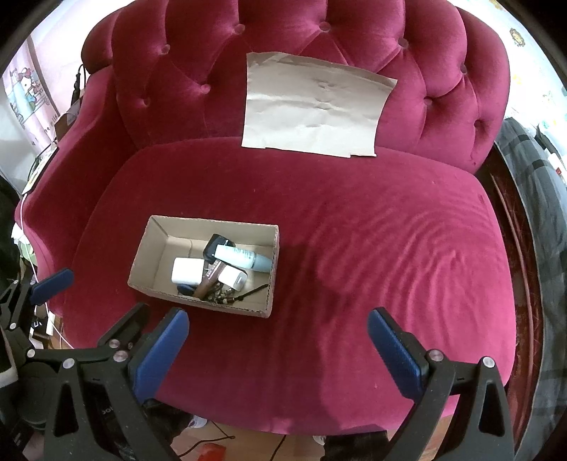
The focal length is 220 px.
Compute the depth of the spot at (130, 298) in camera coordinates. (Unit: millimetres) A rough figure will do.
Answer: 318 millimeters.
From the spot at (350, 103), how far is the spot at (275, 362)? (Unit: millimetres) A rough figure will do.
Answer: 521 millimeters.
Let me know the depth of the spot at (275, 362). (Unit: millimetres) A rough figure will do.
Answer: 281 millimeters.
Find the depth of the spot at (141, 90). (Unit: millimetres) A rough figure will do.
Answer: 386 millimeters.
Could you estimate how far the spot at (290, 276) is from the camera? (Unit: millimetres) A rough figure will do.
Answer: 336 millimeters.
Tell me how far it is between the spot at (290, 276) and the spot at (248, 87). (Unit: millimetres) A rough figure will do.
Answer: 405 millimeters.
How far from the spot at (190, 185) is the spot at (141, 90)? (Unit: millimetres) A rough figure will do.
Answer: 344 millimeters.
